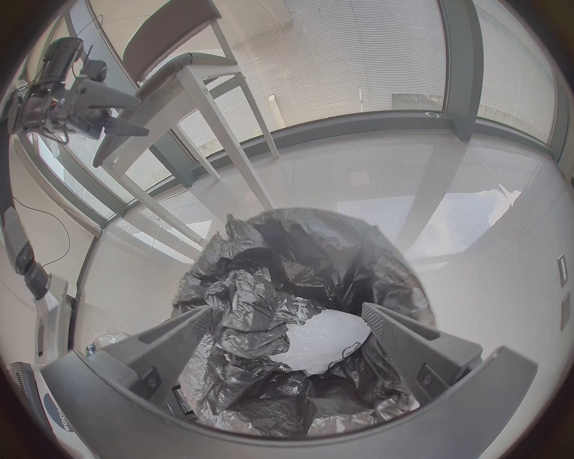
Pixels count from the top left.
When the spot at pixel 424,253 and the spot at pixel 223,109 are compared by distance to the camera, the closer is the spot at pixel 424,253.
From the viewpoint, the spot at pixel 300,116 is farther than the spot at pixel 187,299 by approximately 49.4 cm.
Between the spot at pixel 381,130 and the spot at pixel 301,251, the object deeper in the scene is the spot at pixel 381,130.
In camera coordinates, the spot at pixel 315,108 has a depth of 58.5 cm.
The Euclidean distance from the spot at pixel 187,299 to the spot at pixel 300,116 measures 80.1 cm.
